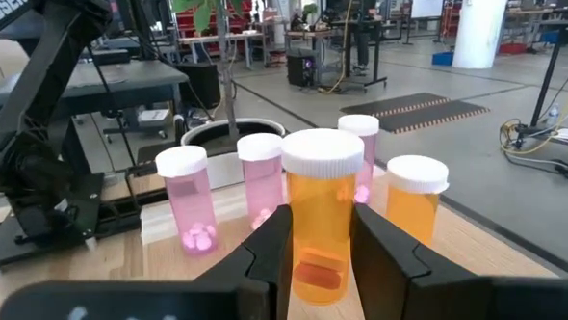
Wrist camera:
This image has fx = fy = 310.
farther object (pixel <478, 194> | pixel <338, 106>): pixel <338, 106>
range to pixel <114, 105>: 0.75 m
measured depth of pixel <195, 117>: 3.56 m
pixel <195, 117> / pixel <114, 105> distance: 2.90 m
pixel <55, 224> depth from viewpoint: 0.42 m
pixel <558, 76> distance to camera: 3.35 m
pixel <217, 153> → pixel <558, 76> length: 4.38 m
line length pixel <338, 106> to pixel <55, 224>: 3.47 m
